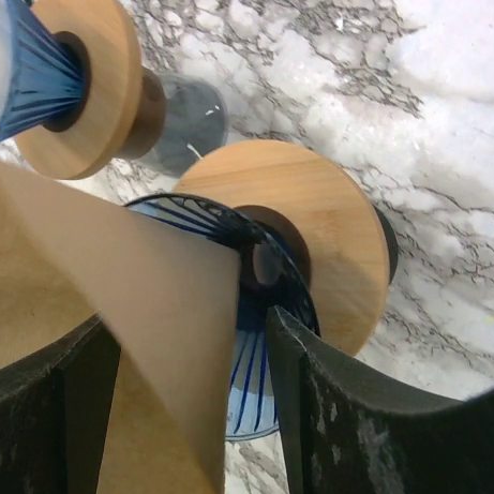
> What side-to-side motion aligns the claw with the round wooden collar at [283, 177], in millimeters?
39 right
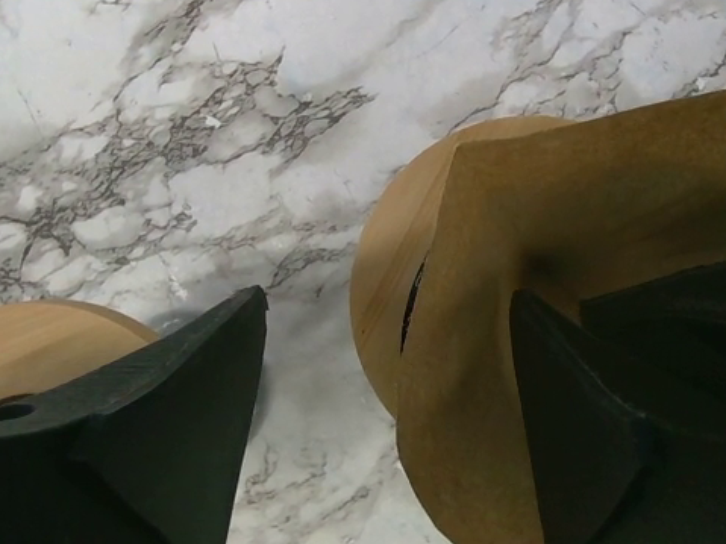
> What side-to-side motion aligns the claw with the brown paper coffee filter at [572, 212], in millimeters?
43 right
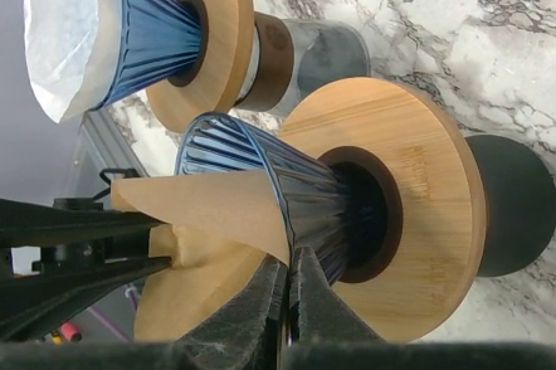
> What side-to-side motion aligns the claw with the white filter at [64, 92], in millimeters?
129 left
